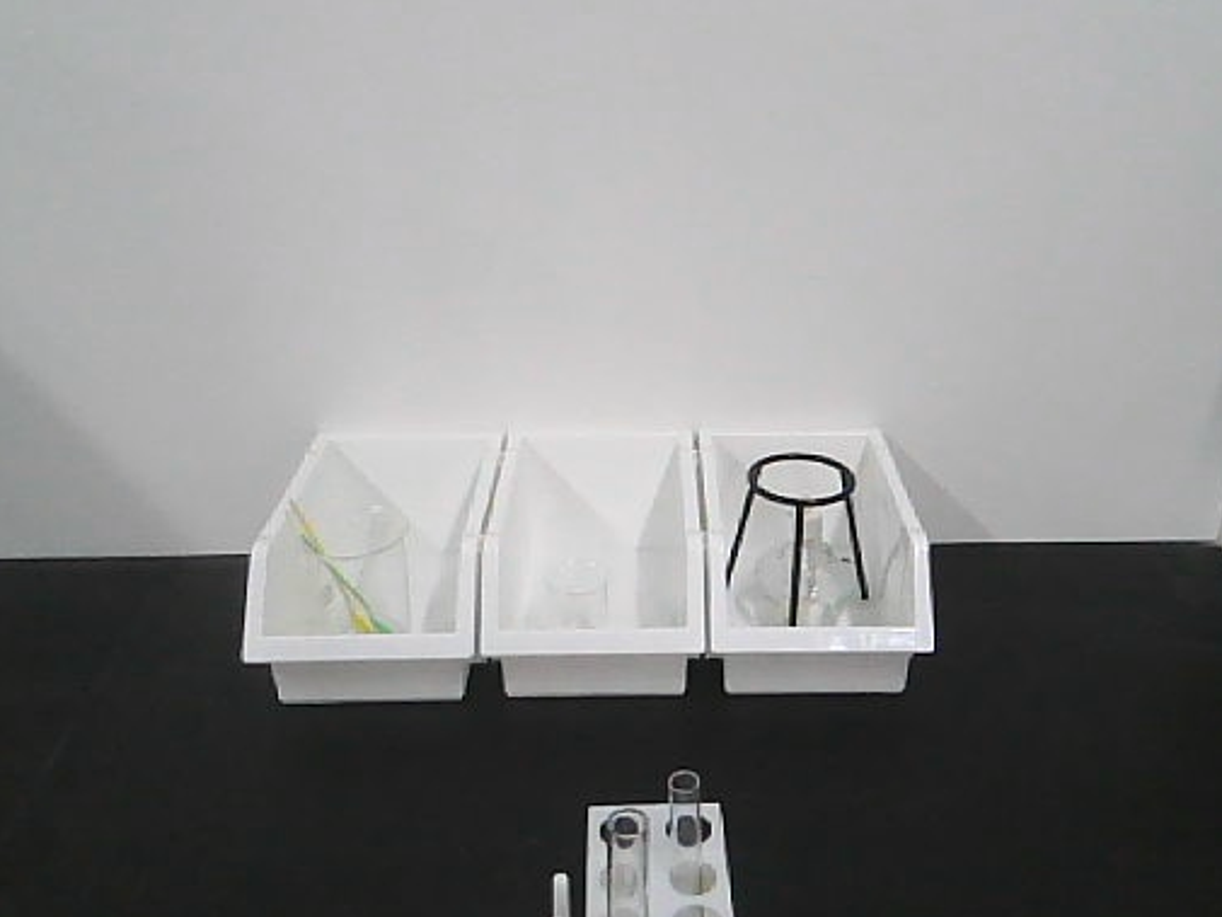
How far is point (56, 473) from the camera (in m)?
1.008
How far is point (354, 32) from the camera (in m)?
0.868
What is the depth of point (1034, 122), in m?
0.909
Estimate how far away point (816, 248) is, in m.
0.939
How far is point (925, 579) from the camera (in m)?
0.825
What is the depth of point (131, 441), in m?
1.001
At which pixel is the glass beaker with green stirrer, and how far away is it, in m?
(366, 557), 1.003 m
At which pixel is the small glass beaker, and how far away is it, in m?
(574, 589), 0.966 m
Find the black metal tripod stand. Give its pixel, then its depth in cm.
(843, 494), 99.6 cm
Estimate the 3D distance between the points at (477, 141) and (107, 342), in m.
0.348
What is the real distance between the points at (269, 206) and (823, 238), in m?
0.431
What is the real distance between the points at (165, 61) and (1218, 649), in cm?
90.5
